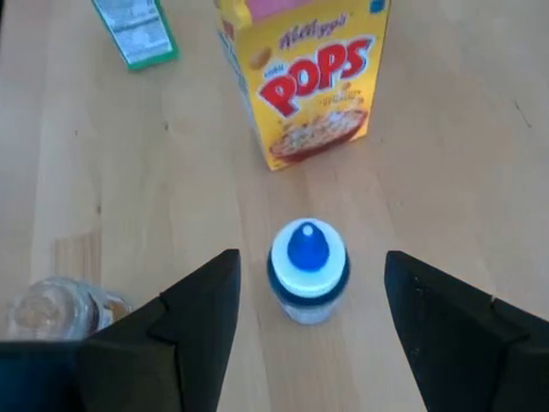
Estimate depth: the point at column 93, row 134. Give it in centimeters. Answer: approximately 28.0 centimeters
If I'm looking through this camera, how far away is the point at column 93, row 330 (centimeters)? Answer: approximately 18.5 centimeters
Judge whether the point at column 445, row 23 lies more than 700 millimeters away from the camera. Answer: no
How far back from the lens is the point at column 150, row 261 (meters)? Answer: approximately 0.239 meters
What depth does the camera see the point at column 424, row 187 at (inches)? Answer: approximately 9.5 inches
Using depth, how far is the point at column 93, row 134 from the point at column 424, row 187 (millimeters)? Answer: approximately 242 millimeters
